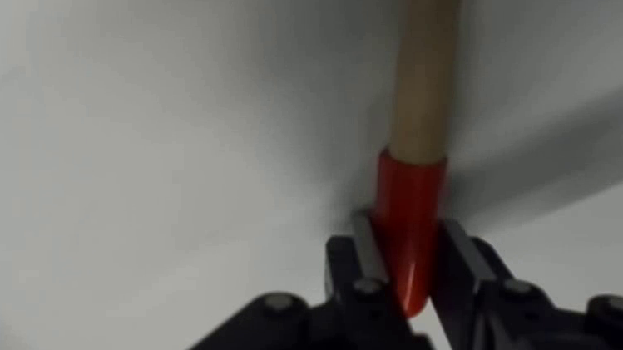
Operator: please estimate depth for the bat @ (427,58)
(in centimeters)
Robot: 14 cm.
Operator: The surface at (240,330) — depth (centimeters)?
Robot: 11 cm.
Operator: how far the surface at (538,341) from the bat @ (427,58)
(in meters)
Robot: 0.07 m.
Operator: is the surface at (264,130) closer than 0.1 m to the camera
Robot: No.
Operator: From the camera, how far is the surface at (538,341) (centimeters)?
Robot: 11 cm.
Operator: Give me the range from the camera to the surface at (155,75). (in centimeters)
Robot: 16 cm.
